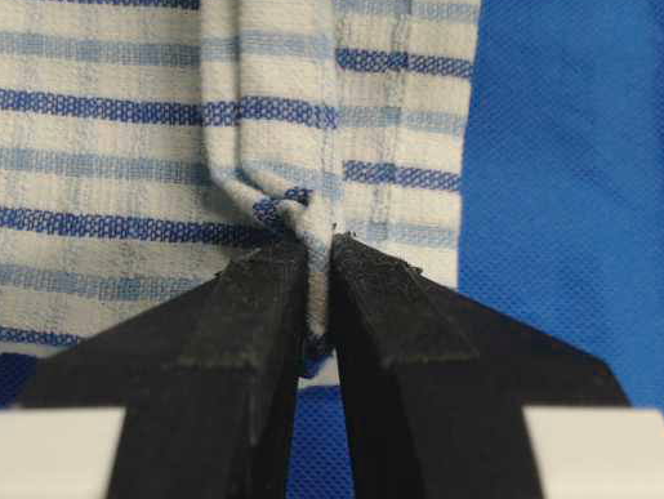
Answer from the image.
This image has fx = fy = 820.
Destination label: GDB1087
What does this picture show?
A black two-fingered gripper is pinching a fold of striped cloth that lies over a blue surface.
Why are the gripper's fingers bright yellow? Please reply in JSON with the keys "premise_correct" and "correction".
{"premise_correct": false, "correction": "The gripper's fingers are black, not bright yellow."}
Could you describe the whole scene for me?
A white cloth with dark and light blue stripes lies on a bright blue textured surface. Two black gripper fingers come in from the bottom and pinch a raised fold of the cloth near its lower edge. White patches are visible in both bottom corners.
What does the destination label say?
The destination label says GDB1087.
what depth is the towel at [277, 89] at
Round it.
16 cm
